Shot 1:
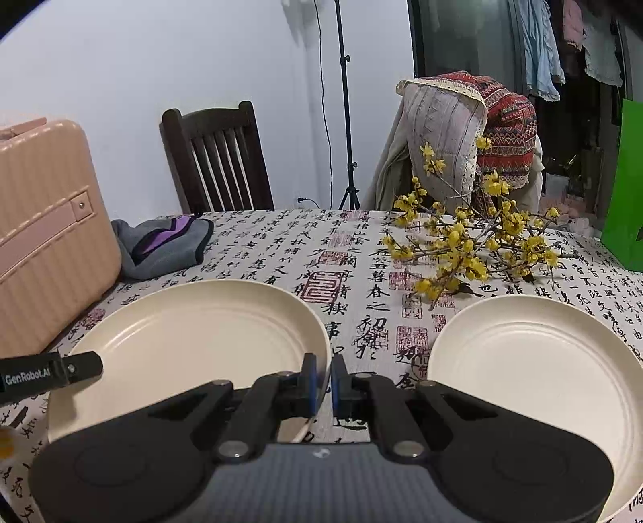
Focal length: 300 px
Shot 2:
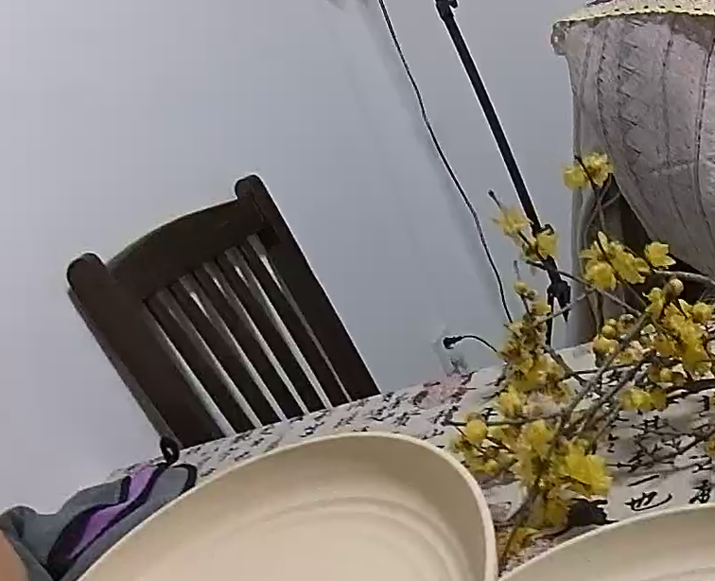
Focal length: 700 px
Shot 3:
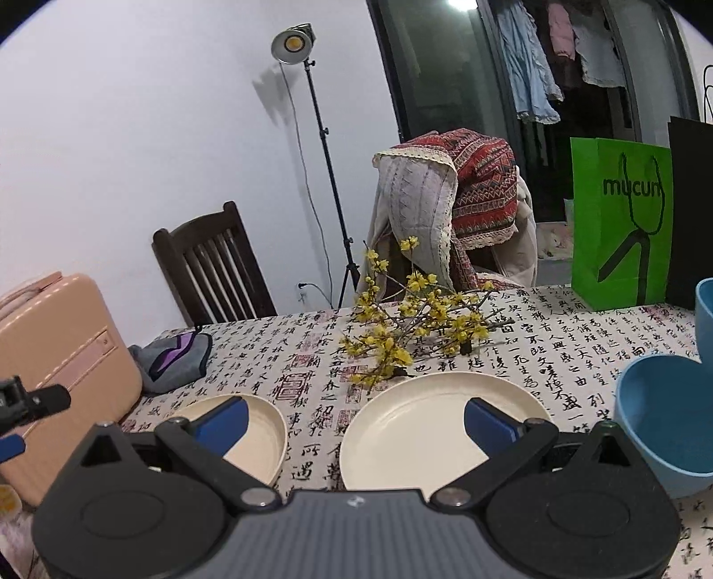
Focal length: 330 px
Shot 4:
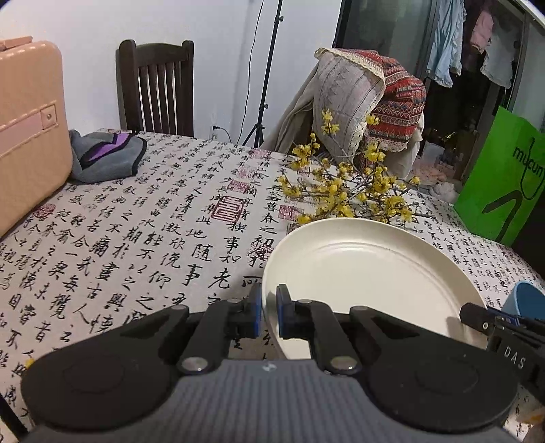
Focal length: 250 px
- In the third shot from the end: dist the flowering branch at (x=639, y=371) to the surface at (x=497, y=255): 57.4 in
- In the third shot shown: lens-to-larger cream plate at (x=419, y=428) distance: 12.6 in
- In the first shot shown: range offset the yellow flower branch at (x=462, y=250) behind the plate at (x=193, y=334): 2.0 in
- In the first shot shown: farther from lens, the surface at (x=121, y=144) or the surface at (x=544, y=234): the surface at (x=121, y=144)
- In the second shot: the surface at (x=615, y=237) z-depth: 39.2 in
